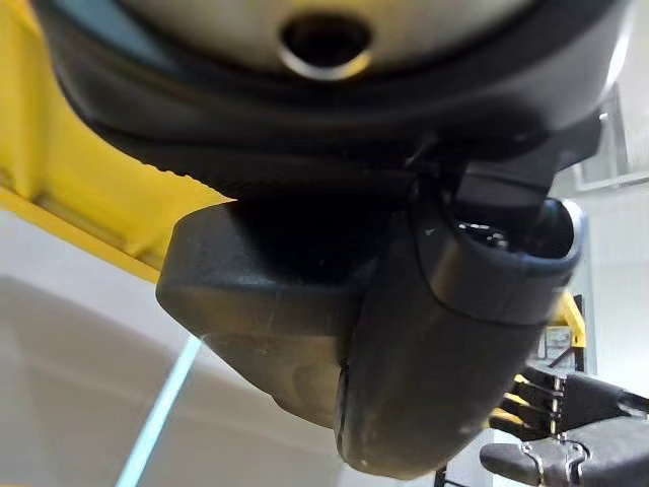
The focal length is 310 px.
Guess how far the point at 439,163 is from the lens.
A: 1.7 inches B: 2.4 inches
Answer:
B
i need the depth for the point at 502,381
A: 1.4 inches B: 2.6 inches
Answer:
B
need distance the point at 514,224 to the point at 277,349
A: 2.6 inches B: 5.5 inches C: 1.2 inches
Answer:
A
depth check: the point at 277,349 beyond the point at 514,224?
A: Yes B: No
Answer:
A
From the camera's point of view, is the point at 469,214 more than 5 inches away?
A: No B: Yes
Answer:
A
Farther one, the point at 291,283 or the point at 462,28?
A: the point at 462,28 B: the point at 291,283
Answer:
B
